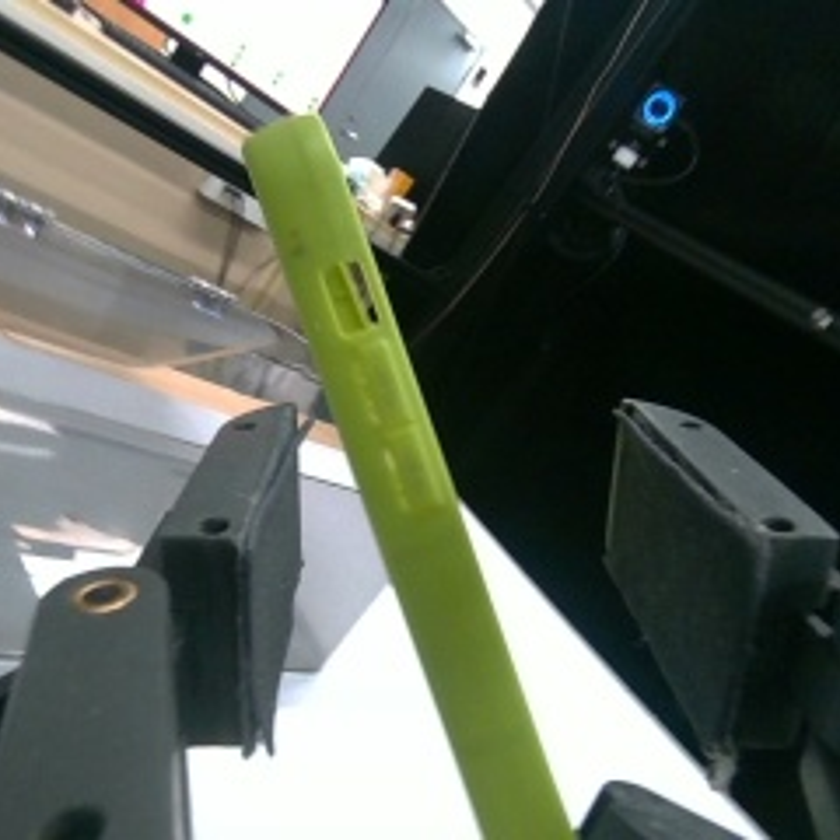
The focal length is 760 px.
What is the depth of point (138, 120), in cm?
109.3
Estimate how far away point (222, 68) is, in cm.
173.7
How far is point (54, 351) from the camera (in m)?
0.38
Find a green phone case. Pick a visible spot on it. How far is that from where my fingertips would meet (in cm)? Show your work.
Where the fingertips would meet: at (445, 469), depth ≈ 11.4 cm
Green phone case: at (302, 194), depth ≈ 11.2 cm
Forward = object depth − fingertip depth = 11.2 − 11.4 = -0.2 cm
Right of the fingertips ≈ -2.1 cm
Down from the fingertips ≈ -4.1 cm
Total distance = √(forward² + right² + down²) = √((-0.2)² + (-2.1)² + (-4.1)²) = 4.6 cm
